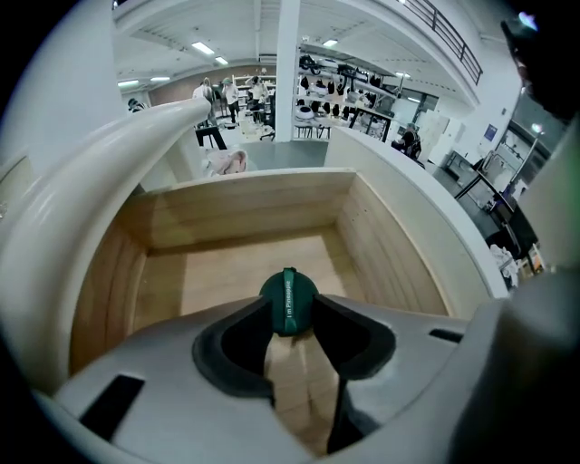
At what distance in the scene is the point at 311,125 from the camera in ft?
6.346

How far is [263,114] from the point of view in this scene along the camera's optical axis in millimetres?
2619

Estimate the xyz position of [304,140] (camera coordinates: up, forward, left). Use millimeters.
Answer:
(1677, 2321, -238)

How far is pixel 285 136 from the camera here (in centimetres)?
196.4

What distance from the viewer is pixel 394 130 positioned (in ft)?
13.234

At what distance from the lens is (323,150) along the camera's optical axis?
6.821 feet

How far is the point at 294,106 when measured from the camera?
67.11 inches

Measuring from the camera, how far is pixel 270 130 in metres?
2.818

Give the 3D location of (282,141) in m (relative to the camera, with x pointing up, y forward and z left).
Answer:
(1.489, 2.087, 0.171)

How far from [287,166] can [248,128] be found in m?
2.511

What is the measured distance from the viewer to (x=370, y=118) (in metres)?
1.924

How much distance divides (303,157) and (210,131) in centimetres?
156.1

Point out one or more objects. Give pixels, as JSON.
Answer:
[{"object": "wooden drawer", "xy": [246, 204]}]
